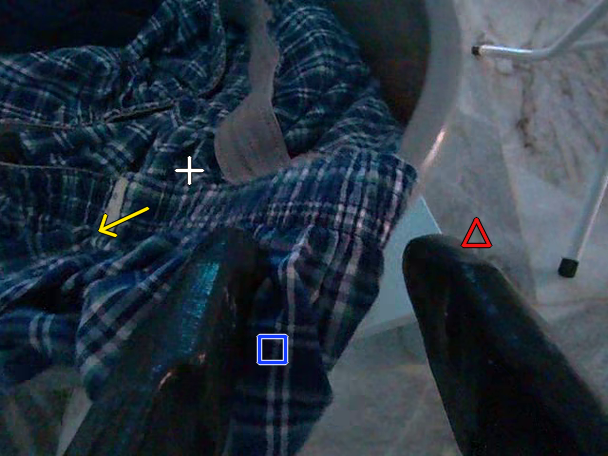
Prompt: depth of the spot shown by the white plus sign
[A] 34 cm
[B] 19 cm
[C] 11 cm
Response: B

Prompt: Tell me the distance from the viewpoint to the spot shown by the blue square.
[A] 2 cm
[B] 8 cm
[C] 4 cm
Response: B

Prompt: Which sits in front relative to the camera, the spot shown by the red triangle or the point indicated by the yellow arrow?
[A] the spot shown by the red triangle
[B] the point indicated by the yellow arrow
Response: B

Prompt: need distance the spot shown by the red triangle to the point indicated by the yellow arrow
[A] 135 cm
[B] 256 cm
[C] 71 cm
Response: C

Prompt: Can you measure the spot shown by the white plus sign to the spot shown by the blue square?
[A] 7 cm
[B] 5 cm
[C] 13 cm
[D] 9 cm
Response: C

